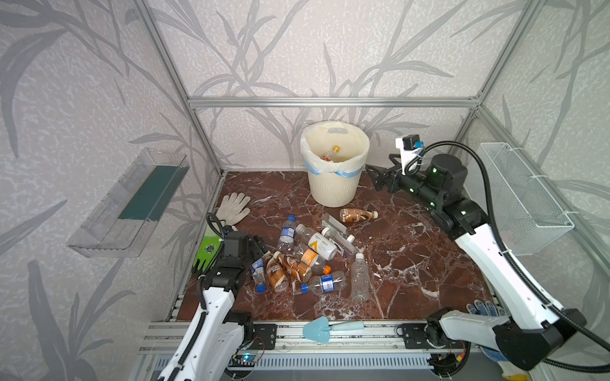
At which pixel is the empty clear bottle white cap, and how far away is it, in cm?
(360, 267), 89.2 cm
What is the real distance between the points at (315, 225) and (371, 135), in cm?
51.2
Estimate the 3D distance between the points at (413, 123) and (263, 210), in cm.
80.6
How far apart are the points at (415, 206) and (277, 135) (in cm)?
74.0
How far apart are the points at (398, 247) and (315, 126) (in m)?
0.613
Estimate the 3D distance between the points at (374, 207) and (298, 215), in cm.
35.4
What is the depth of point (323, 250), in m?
0.884
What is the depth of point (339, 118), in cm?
106.1
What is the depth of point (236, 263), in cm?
61.3
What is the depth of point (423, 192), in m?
0.547
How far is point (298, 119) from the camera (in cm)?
105.9
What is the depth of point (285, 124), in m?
1.078
